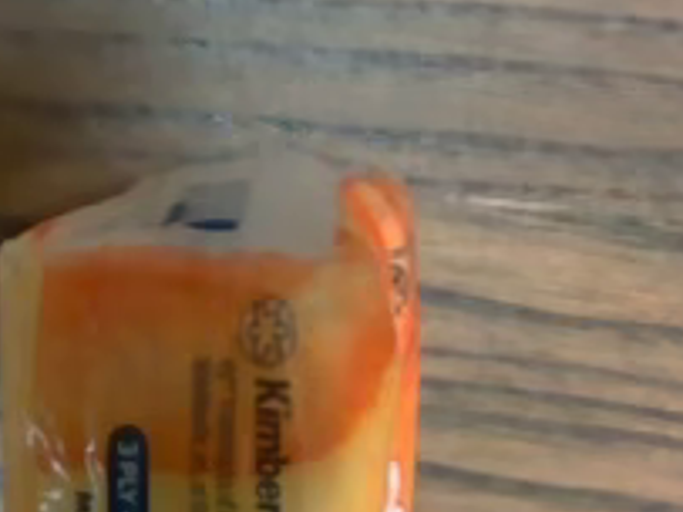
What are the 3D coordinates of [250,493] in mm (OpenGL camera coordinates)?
(-6, -15, -68)

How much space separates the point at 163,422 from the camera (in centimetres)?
6.8

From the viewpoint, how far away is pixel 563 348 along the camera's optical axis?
144mm

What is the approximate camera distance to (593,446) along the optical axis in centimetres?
14.8

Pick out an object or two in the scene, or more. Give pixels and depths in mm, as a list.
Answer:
- orange Kimberly-Clark tissue pack [213,412]: 68 mm

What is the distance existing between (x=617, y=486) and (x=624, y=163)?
0.04 m

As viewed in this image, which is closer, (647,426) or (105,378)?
(105,378)

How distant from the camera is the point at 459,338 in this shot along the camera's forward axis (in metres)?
0.14

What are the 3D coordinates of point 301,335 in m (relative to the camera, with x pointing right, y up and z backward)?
(-0.003, -0.005, -0.069)

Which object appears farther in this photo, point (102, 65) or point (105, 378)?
point (102, 65)

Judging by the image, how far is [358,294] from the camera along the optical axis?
7.1 cm

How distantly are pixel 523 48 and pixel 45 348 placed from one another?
0.08 meters

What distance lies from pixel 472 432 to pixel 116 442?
82 mm

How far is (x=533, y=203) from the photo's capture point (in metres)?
0.14

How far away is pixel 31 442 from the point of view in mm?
69

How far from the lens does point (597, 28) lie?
13.8cm

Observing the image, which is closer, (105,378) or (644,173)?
(105,378)
